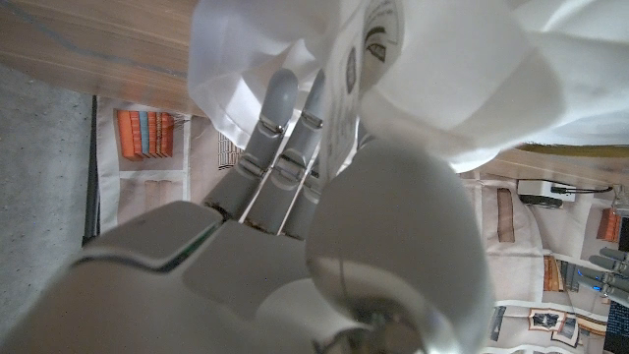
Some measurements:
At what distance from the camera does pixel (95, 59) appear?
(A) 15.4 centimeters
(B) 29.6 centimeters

B

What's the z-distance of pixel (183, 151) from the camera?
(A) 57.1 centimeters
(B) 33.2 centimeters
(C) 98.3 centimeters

A

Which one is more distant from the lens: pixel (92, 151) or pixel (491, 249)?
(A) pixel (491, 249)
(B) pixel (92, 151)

A

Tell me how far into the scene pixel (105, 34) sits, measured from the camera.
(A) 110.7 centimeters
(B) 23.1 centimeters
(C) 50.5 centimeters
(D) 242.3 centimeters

B

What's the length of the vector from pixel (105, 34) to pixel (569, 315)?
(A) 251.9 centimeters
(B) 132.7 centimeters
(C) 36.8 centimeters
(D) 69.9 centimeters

B

